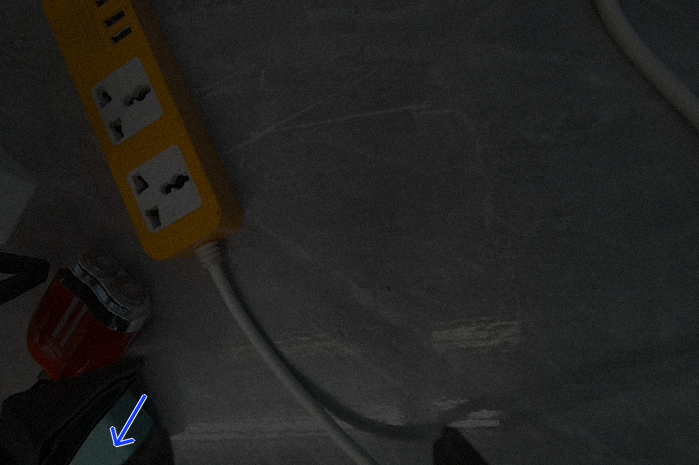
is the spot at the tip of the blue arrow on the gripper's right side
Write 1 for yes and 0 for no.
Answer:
0
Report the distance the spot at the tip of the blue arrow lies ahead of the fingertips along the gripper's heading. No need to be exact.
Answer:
~0.07 m
